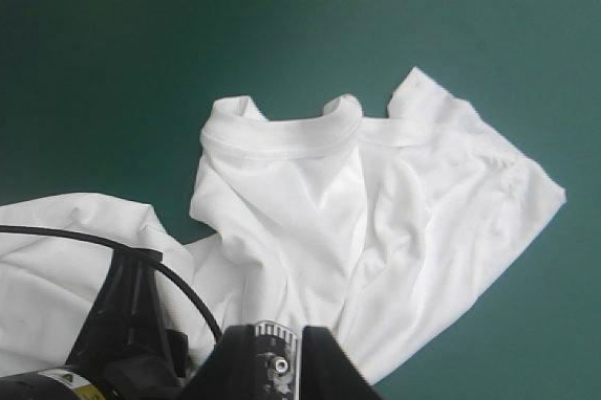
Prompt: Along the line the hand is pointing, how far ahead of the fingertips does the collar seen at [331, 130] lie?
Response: 10.6 inches

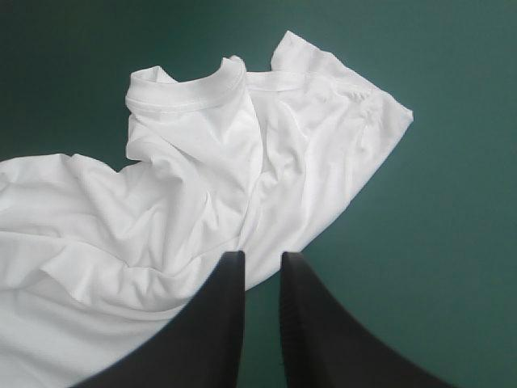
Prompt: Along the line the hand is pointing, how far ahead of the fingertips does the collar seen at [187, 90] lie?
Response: 10.6 inches

